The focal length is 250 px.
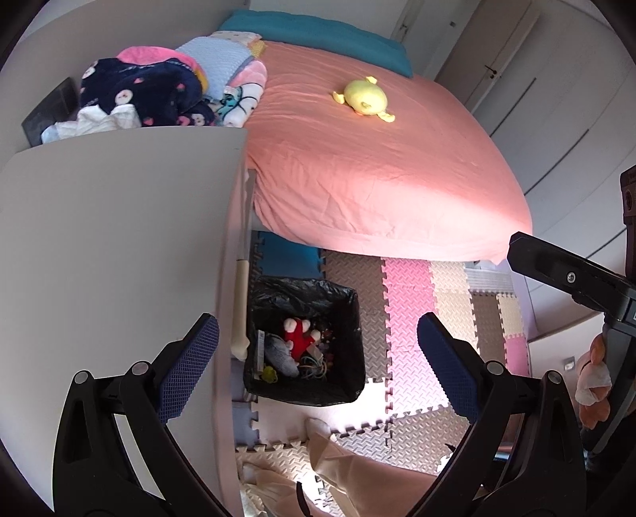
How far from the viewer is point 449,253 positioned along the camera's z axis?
1116 mm

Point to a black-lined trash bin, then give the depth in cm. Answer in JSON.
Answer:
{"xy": [349, 318], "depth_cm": 76.9}

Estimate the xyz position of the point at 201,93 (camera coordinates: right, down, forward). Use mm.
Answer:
(-251, -340, 398)

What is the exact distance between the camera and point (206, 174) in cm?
20.8

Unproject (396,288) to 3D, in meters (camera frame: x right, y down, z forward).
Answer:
(0.357, 0.165, 1.100)

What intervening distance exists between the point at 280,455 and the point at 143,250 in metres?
0.868

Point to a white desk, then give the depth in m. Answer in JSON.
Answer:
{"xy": [119, 239], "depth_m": 0.157}

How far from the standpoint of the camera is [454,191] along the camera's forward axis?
844 millimetres

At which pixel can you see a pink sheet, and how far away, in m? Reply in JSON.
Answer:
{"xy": [377, 159], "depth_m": 0.766}

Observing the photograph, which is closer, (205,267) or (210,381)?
(210,381)

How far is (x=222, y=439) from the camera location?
0.132 m

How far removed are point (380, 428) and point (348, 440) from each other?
142mm

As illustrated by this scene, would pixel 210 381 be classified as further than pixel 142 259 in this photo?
No

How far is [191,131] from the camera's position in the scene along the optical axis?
9.04 inches

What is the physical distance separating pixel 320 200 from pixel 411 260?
666 mm

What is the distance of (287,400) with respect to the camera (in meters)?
0.583

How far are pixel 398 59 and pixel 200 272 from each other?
1.988m

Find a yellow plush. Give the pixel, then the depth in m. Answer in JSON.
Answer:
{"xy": [363, 96], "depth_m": 0.816}

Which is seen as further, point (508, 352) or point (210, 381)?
point (508, 352)

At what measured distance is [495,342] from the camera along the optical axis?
1.120m

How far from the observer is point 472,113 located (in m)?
1.951
